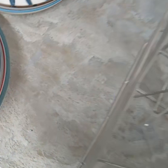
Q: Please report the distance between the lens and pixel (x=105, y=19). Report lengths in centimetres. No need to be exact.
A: 35 centimetres
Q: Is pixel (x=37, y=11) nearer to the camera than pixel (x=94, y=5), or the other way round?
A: pixel (x=37, y=11)
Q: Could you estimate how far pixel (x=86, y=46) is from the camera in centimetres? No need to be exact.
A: 32 centimetres
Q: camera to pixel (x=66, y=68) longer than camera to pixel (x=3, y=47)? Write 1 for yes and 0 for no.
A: 1
